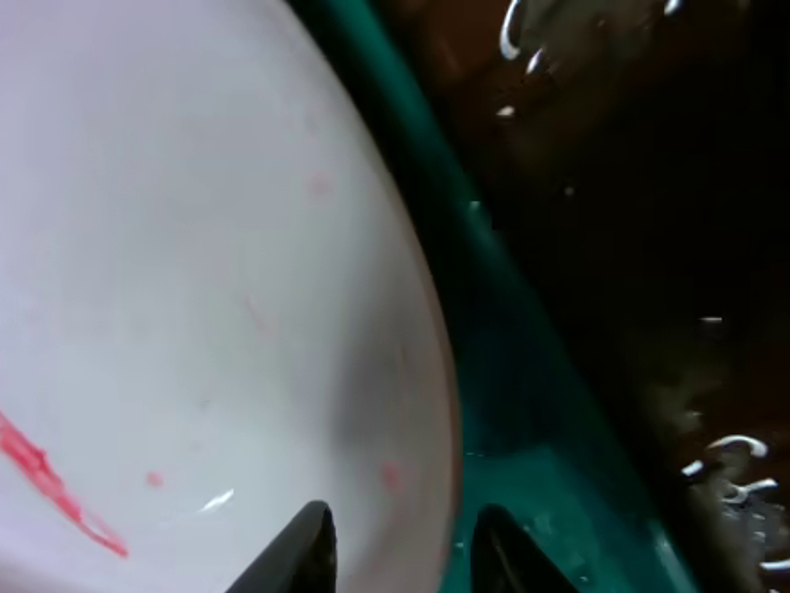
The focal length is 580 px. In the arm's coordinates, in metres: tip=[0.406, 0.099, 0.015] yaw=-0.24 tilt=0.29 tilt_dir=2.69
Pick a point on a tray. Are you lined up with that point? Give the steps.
Tray: pixel (550, 486)
Spot straight below the gripper: (425, 475)
Gap right in the picture ~ 0.024 m
Gap up in the picture ~ 0.001 m
Picture right, in the arm's axes = (cos(yaw), sin(yaw)) = (cos(-0.24), sin(-0.24)) = (0.971, -0.238)
Picture up, in the arm's axes = (-sin(yaw), cos(yaw)) = (0.238, 0.971)
Move = gap right * picture right + gap up * picture up = 0.024 * (0.971, -0.238) + 0.001 * (0.238, 0.971) = (0.024, -0.005) m
Goal = tip + move = (0.406, 0.099) + (0.024, -0.005) = (0.430, 0.094) m
Length of the move = sqrt(0.024**2 + (-0.005)**2) = 0.025 m
Lined up (within 0.02 m)? 0.025 >= 0.02, so no
